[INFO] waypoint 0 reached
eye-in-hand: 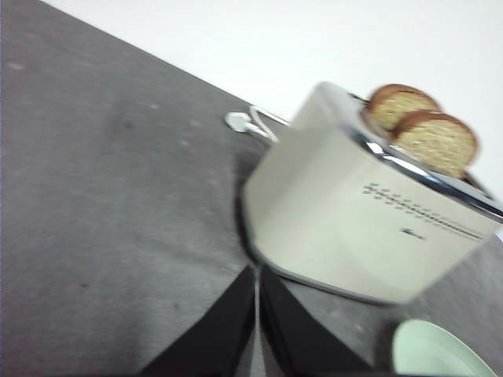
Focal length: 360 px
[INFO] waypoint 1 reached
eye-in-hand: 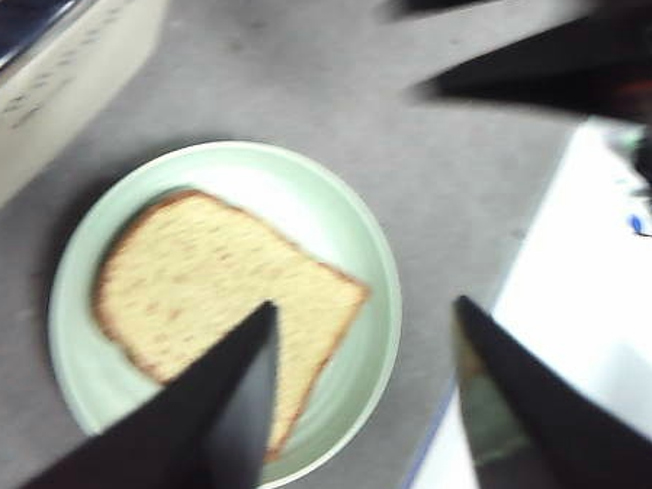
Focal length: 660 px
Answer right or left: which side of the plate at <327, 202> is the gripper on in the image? right
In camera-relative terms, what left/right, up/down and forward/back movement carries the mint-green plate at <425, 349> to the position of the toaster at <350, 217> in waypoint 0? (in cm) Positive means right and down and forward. -11.8, -16.8, -10.3
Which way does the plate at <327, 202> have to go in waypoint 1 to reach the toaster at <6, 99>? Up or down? up
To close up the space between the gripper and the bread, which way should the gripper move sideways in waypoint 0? right
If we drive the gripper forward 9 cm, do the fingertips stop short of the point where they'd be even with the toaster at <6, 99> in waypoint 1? Yes
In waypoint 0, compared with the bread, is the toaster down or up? down
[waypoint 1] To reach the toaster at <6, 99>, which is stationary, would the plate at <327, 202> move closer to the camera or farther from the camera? closer
